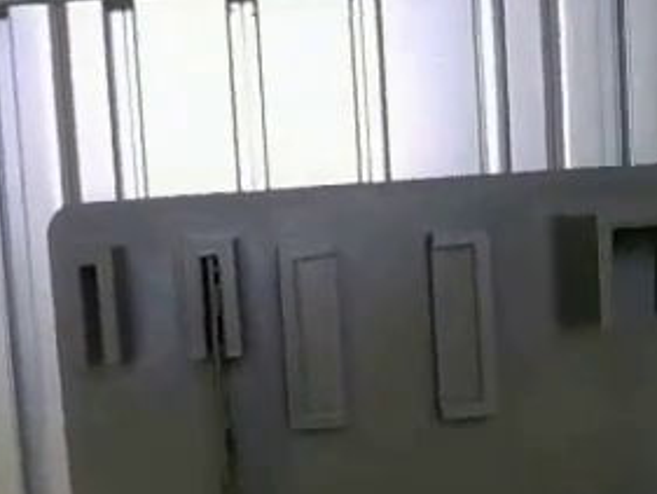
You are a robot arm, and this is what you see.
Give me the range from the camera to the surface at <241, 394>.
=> 29.2 cm.
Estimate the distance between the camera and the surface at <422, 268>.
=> 29.7 cm.
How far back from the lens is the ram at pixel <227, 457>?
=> 29.1 cm.
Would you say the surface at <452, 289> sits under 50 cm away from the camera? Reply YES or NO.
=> YES.
